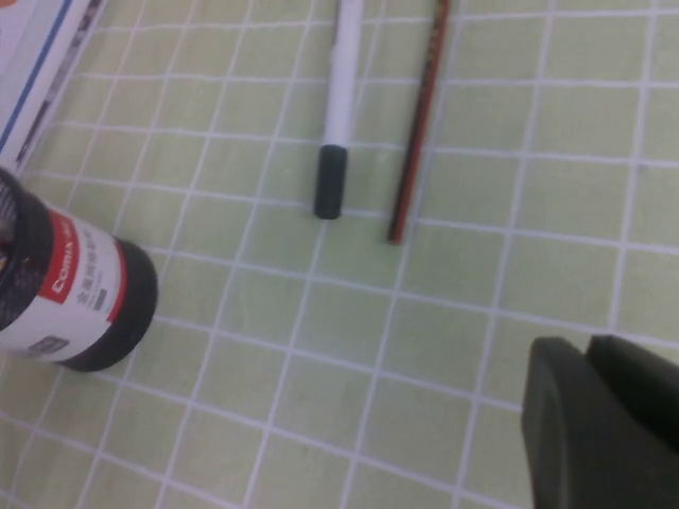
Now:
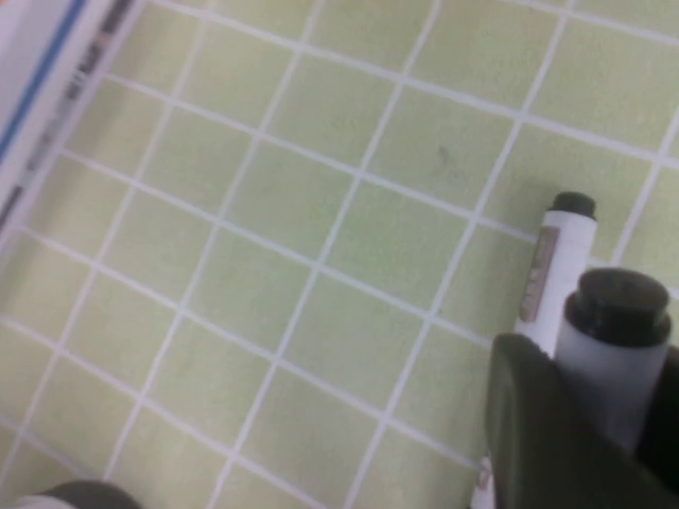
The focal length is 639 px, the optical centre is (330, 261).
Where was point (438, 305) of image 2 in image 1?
[289, 73]
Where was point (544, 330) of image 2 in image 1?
[338, 50]
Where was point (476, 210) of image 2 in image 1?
[304, 20]
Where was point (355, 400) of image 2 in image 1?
[247, 138]
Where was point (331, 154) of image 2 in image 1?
[223, 23]
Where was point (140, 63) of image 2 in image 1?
[110, 19]
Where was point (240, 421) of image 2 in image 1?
[180, 176]
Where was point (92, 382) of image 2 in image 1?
[87, 193]
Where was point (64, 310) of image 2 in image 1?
[68, 161]
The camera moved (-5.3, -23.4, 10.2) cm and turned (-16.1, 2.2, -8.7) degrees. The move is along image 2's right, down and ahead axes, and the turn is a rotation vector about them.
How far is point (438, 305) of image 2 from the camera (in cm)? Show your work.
In image 1: (289, 73)
Lens distortion: small
With the camera's turn undone = (289, 73) rotated by (16.1, -2.2, 8.7) degrees = (305, -153)
Parallax in y = -153 - 305 = -458 px
Pixels from centre = -153 - 261 = -414 px
Depth = (focal length × move down - pixels from centre × move ahead) / parallax = (639 × (-23.4) - (-414) × 10.2) / (-458) = (-14952.6 - (-4222.8)) / (-458) = -10729.8 / (-458) = 23.4 cm
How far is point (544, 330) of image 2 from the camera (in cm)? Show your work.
In image 1: (338, 50)
Lens distortion: small
With the camera's turn undone = (338, 50) rotated by (16.1, -2.2, 8.7) degrees = (364, -173)
Parallax in y = -173 - 330 = -503 px
Pixels from centre = -173 - 261 = -434 px
Depth = (focal length × move down - pixels from centre × move ahead) / parallax = (639 × (-23.4) - (-434) × 10.2) / (-503) = (-14952.6 - (-4426.8)) / (-503) = -10525.8 / (-503) = 20.9 cm
